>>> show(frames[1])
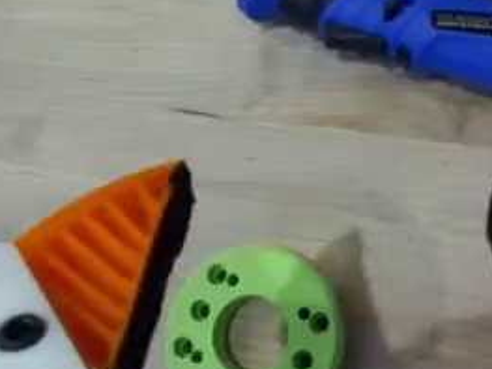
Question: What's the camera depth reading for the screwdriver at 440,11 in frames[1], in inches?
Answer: 12.6

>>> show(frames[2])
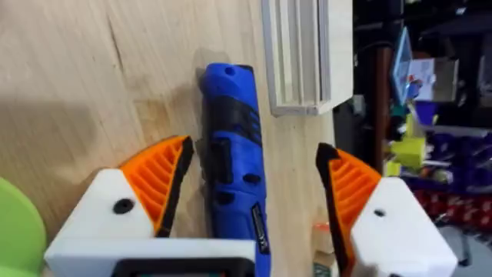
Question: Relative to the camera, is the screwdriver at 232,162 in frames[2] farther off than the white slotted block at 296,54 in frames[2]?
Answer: no

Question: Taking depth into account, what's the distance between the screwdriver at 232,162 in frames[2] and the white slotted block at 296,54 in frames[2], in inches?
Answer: 5.6

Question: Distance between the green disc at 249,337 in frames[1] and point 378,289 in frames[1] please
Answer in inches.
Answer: 2.7

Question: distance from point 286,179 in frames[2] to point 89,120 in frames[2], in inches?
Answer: 9.3

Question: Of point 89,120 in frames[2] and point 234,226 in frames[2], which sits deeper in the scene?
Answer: point 234,226 in frames[2]

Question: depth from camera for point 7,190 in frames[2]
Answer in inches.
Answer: 4.5

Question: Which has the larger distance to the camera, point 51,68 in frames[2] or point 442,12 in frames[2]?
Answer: point 442,12 in frames[2]

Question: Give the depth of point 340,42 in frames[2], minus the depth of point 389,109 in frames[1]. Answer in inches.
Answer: -2.4

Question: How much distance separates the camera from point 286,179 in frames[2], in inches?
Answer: 13.4

